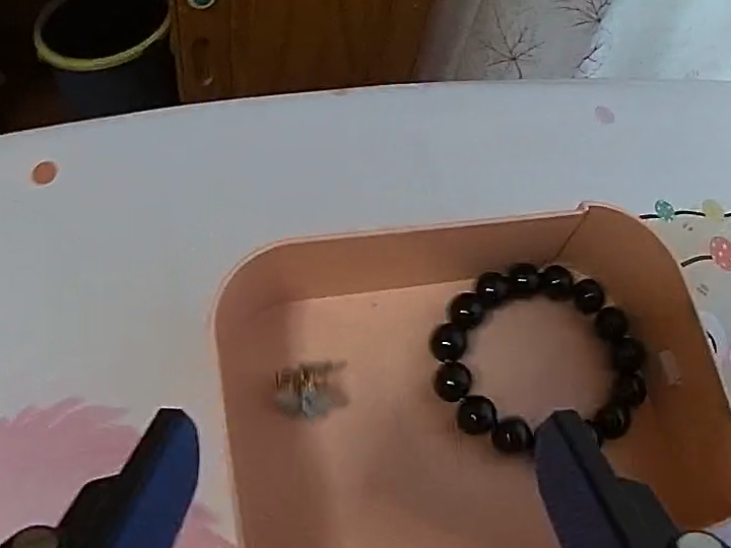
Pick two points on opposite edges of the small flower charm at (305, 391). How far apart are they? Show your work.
True size ≈ 2.5 cm
Edges: (275, 395), (341, 387)
Size in the image = √((341 - 275)² + (395 - 387)²) = 66 px
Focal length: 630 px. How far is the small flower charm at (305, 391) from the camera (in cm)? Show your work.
Depth = focal length × true size / size in the image = 630 × 2.5 / 66 = 23.9 cm
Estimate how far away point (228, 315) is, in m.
0.202
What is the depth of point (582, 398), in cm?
24.1
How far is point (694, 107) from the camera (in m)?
0.346
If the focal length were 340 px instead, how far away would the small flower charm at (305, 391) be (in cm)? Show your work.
Depth = focal length × true size / size in the image = 340 × 2.5 / 66 = 12.9 cm
